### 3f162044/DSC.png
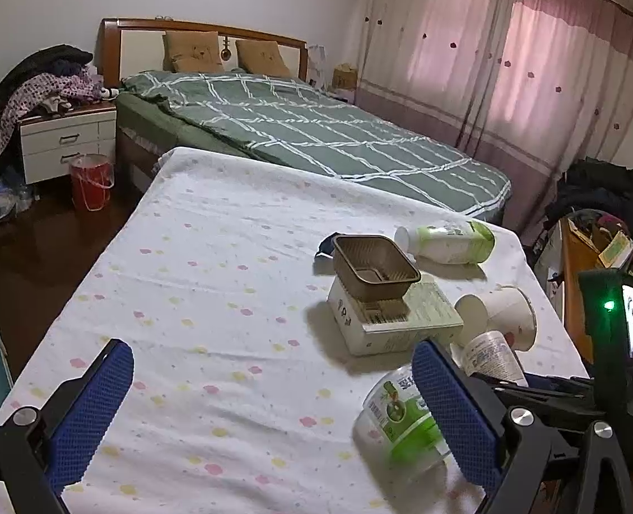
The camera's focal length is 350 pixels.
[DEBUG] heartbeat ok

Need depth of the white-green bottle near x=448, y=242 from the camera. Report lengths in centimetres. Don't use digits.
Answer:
Forty-three centimetres
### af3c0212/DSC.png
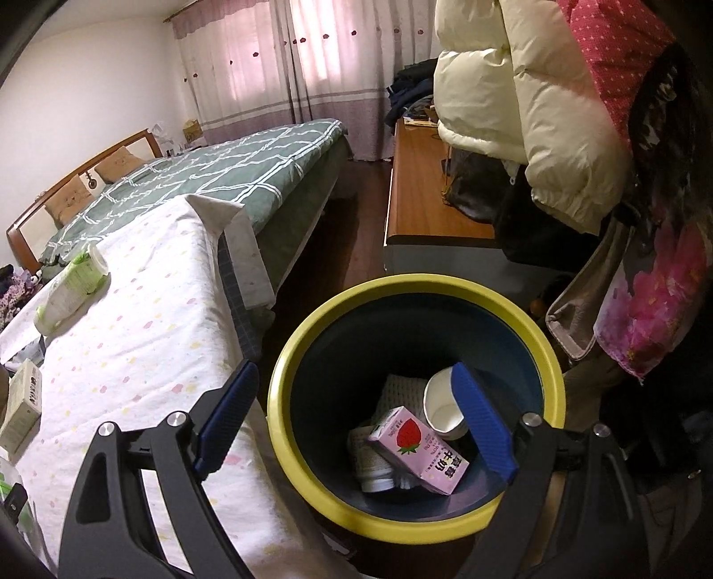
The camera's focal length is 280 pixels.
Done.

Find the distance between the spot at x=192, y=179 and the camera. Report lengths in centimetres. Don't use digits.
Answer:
One hundred twenty-two centimetres
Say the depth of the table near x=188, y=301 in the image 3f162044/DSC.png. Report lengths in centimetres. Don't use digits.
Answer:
Twenty-eight centimetres
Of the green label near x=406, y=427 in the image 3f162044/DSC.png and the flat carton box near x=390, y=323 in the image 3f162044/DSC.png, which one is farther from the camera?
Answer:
The flat carton box
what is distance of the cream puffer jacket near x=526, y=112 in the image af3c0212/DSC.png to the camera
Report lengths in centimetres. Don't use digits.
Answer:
Sixteen centimetres
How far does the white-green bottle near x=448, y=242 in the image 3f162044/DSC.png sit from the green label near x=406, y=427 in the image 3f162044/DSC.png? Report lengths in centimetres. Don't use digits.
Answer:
Twenty-nine centimetres
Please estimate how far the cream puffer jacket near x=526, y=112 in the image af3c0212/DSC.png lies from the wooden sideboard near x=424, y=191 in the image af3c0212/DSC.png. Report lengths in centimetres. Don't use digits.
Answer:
Fifty-six centimetres
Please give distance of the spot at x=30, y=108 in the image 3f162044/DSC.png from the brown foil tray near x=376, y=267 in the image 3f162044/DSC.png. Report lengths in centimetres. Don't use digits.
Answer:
One hundred eighty-seven centimetres
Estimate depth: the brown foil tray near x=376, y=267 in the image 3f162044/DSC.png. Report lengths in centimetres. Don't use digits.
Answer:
Thirty-four centimetres
